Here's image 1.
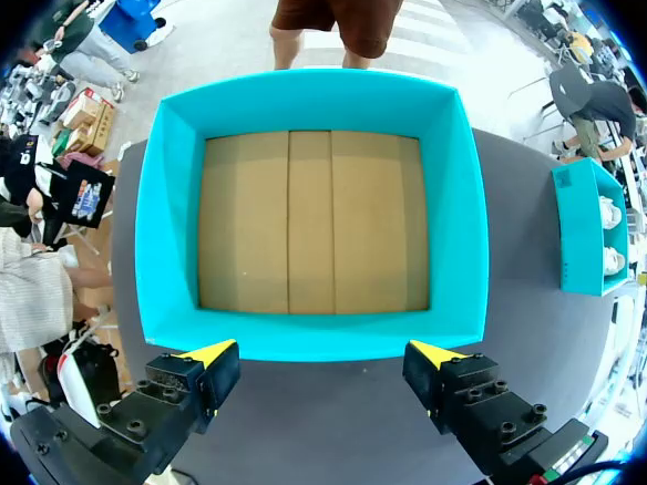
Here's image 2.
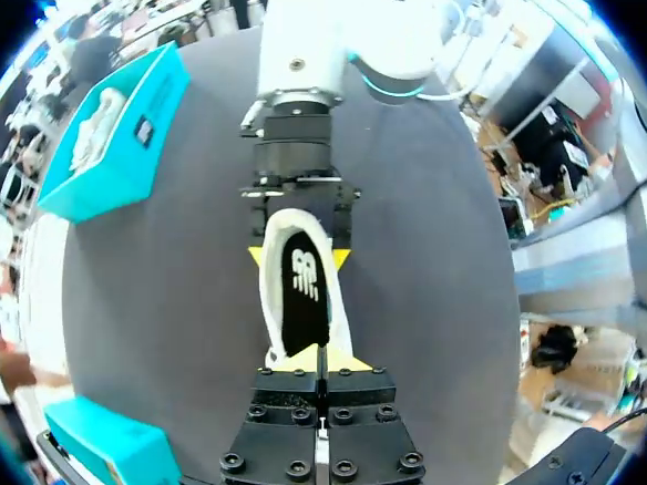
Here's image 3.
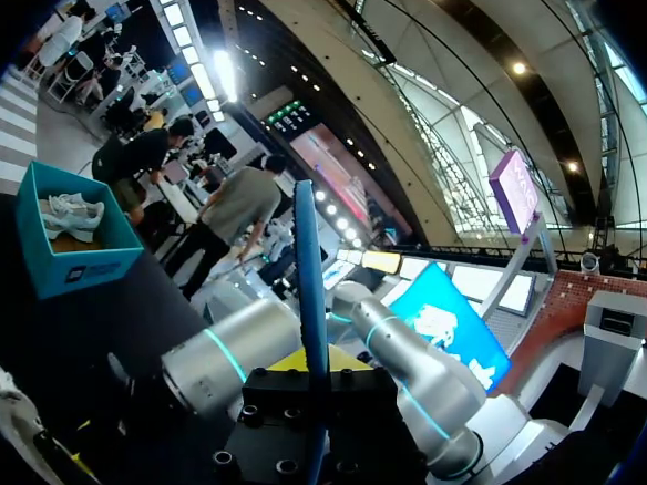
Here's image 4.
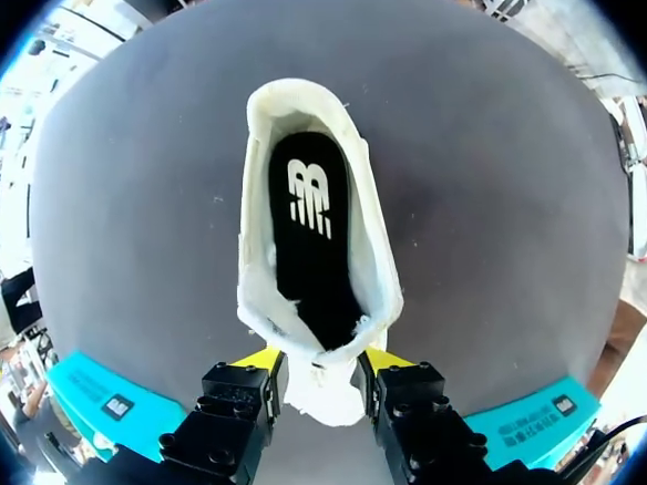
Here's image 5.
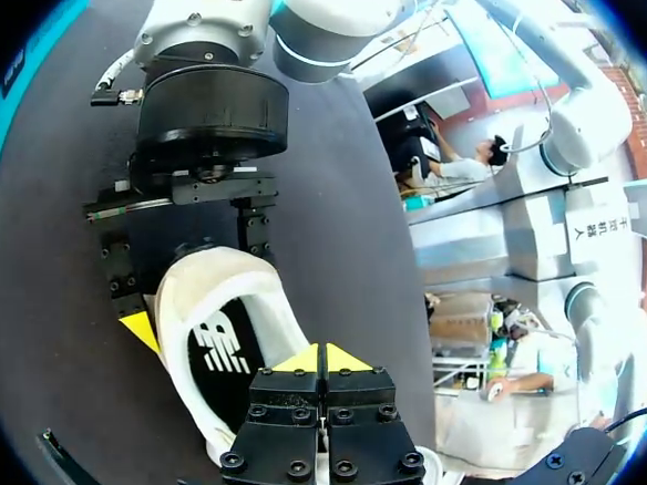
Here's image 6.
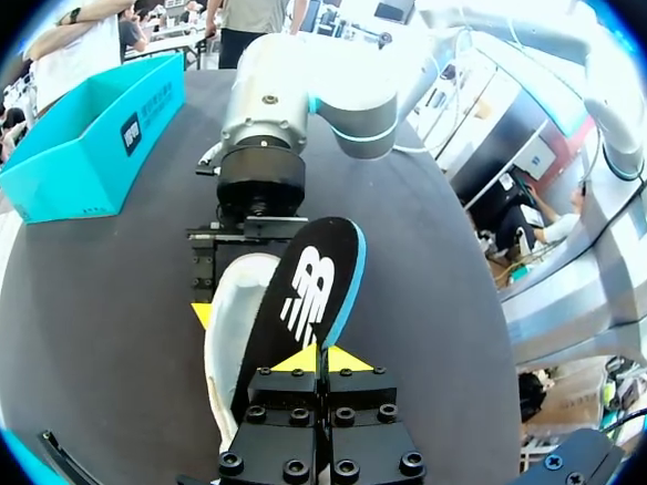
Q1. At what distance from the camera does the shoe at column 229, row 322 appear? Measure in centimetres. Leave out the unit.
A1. 13.9

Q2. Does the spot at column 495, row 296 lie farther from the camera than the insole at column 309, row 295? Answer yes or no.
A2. yes

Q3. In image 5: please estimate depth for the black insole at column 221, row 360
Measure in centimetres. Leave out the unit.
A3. 13.9

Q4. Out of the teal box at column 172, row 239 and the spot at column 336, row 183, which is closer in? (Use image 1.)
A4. teal box at column 172, row 239

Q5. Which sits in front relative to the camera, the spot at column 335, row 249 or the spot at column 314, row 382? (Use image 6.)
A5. spot at column 314, row 382

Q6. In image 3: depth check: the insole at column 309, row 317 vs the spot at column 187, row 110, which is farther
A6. spot at column 187, row 110

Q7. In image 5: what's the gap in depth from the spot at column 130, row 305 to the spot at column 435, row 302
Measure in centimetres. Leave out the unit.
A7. 199.6

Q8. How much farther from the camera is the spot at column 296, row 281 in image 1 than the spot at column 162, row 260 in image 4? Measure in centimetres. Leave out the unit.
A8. 10.2

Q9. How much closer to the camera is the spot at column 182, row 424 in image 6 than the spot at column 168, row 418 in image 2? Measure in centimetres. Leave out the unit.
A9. 9.1

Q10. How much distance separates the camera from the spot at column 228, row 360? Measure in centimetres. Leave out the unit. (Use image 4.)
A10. 23.5

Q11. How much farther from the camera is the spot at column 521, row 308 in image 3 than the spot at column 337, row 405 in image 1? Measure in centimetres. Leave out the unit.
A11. 156.3

